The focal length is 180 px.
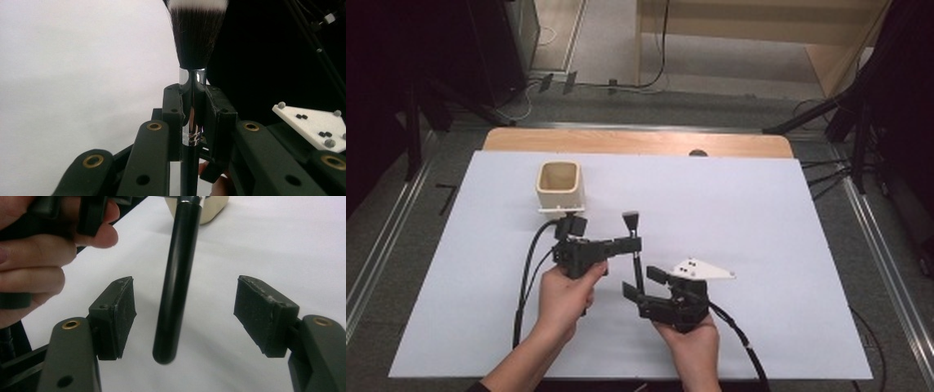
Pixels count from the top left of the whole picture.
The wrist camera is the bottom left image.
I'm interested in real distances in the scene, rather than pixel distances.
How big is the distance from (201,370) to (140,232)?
30.4 centimetres

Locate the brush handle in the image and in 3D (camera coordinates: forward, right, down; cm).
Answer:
[176, 285], at (7.8, 0.1, -0.4)

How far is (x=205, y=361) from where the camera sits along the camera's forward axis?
151mm

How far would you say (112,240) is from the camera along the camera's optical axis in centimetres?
12.2

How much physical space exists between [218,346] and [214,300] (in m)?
0.049

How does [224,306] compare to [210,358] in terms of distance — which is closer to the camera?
[210,358]

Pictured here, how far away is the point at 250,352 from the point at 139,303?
141 millimetres

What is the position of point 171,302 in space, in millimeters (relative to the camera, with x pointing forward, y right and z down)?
(78, 0, 4)

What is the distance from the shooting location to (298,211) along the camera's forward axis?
224mm

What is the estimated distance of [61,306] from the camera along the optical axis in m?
0.300

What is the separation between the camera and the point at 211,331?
0.542ft

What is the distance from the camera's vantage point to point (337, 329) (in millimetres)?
63

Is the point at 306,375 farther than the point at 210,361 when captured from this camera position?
No

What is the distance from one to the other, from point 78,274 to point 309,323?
0.375m

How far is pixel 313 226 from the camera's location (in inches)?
7.79

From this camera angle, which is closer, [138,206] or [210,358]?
[210,358]

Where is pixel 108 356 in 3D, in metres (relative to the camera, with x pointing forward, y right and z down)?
(0.075, -0.028, 0.027)

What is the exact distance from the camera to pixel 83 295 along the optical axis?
0.963 ft
